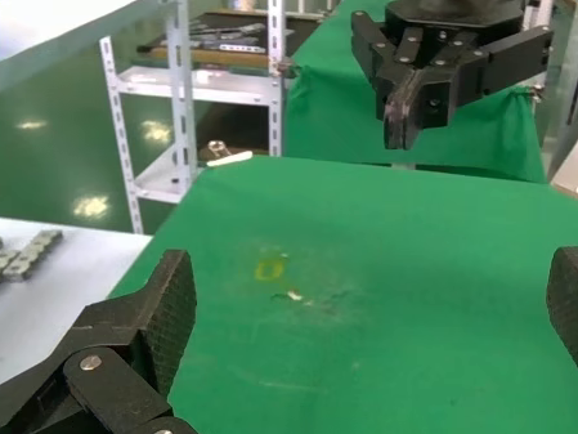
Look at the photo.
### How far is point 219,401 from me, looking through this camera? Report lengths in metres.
0.50 metres.

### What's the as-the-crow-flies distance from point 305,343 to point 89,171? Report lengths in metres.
It comes to 2.27 metres.

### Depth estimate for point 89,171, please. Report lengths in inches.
That's 103 inches.

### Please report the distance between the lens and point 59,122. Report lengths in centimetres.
That's 305 centimetres.

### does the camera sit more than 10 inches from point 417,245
Yes.

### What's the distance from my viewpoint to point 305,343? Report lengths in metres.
It's about 0.56 metres away.

